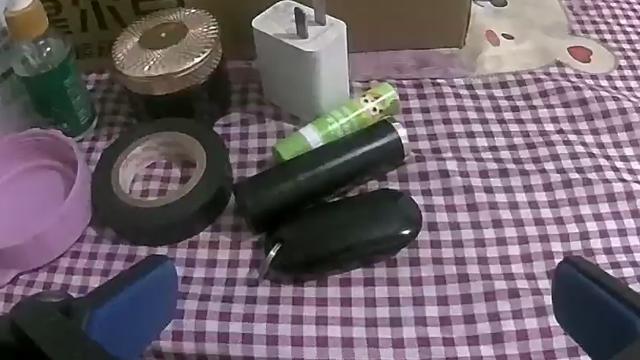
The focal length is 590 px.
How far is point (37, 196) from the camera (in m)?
0.280
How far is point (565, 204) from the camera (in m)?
0.269
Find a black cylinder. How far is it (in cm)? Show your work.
Pixel: (320, 174)
Edges: (311, 150), (331, 193)
Apparent size = √((331 − 311)² + (193 − 150)²) = 47 px
Physical size ≈ 2.1 cm
Depth = focal length × physical size ÷ apparent size = 590 × 2.1 ÷ 47 = 26.4 cm
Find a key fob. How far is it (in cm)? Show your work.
Pixel: (348, 237)
Edges: (334, 200), (351, 269)
Apparent size = √((351 − 334)² + (269 − 200)²) = 71 px
Physical size ≈ 3.0 cm
Depth = focal length × physical size ÷ apparent size = 590 × 3.0 ÷ 71 = 24.9 cm
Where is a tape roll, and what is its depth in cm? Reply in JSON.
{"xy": [163, 178], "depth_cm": 28.6}
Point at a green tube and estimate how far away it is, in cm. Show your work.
Pixel: (340, 119)
Edges: (277, 159), (396, 91)
Apparent size = √((396 − 277)² + (159 − 91)²) = 137 px
Physical size ≈ 6.8 cm
Depth = focal length × physical size ÷ apparent size = 590 × 6.8 ÷ 137 = 29.3 cm
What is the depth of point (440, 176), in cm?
28.4
